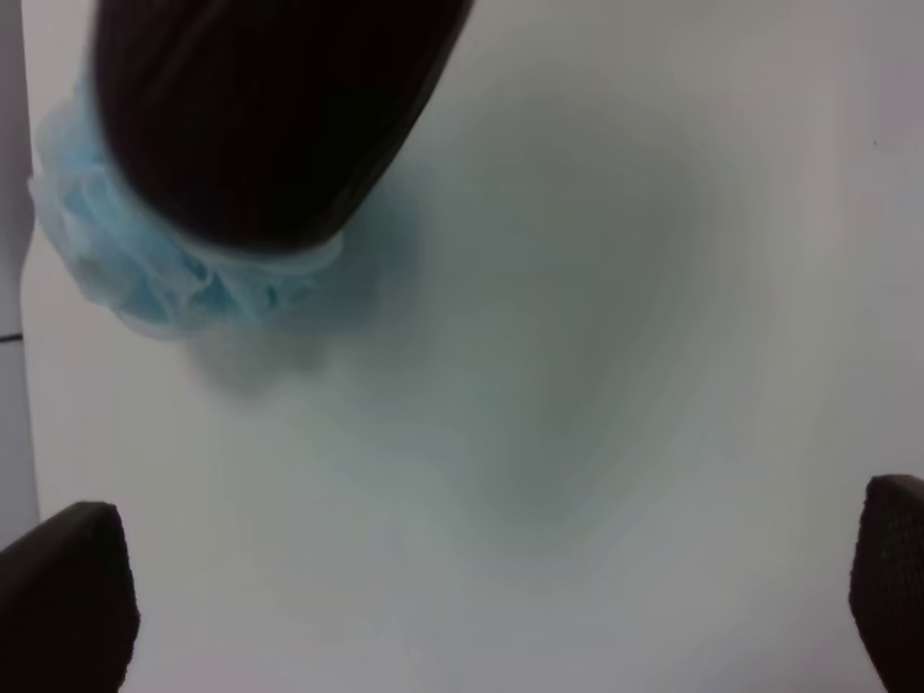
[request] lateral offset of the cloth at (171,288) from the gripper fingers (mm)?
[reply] Roughly 117 mm to the left.
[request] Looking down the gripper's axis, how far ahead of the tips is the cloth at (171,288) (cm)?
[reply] Around 23.3 cm to go.
